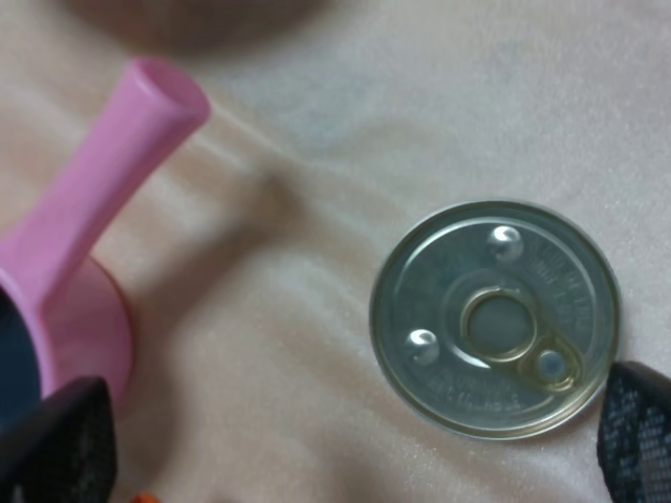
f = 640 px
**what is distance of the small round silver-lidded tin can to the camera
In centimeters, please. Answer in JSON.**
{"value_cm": 16.8}

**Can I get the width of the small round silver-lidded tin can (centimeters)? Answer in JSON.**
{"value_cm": 6.3}

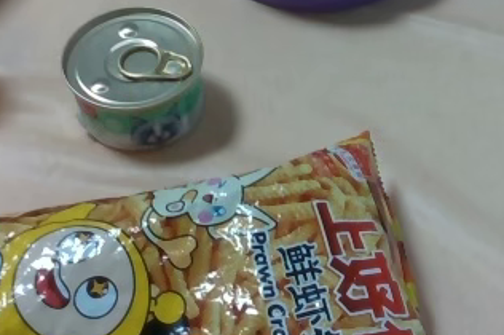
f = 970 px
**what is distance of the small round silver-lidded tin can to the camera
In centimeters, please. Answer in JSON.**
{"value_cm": 45.2}

